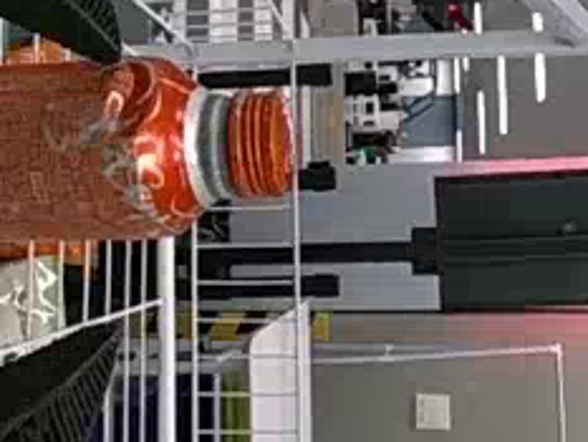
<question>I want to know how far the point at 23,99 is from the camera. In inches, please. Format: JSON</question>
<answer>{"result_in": 7.1}</answer>
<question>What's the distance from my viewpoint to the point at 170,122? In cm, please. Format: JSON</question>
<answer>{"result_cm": 17.9}</answer>
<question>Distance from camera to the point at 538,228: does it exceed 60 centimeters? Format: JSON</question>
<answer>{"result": true}</answer>
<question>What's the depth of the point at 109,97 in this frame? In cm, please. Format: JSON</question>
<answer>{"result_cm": 17.6}</answer>
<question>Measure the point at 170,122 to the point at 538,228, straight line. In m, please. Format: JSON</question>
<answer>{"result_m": 1.205}</answer>
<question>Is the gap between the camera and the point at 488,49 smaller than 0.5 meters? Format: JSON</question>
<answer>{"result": true}</answer>
